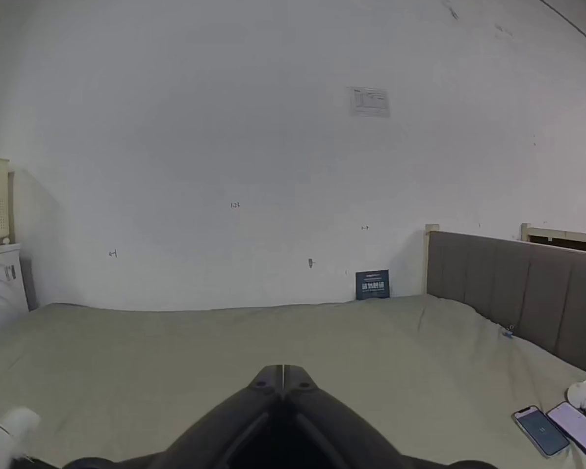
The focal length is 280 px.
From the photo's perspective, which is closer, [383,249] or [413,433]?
[413,433]

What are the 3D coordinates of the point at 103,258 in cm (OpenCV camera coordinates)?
(-94.4, 11.0, 118.0)

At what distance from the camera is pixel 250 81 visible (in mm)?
1209

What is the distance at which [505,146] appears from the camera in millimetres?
1370

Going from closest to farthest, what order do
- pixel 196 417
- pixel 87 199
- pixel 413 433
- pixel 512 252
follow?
pixel 413 433
pixel 196 417
pixel 512 252
pixel 87 199

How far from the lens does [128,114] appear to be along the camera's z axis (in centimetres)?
115.5

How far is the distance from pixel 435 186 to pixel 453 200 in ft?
0.458

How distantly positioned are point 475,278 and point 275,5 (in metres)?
1.630

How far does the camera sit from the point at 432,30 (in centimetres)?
128.3

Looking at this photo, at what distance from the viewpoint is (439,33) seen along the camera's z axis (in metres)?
1.288

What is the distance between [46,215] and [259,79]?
1.346 m

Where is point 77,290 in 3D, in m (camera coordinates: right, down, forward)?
(-1.142, 0.286, 1.170)

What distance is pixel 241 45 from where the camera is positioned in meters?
1.190

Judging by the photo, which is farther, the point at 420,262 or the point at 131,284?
the point at 420,262

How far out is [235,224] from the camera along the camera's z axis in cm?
123.9

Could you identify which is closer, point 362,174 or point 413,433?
point 413,433

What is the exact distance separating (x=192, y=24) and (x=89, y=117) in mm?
735

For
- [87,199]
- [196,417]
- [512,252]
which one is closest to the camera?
[196,417]

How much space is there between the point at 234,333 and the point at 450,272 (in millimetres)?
902

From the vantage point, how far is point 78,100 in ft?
3.649

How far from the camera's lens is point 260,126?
4.025 feet

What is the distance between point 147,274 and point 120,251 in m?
0.183

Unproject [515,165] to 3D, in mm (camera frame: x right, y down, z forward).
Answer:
(1417, -456, 1383)
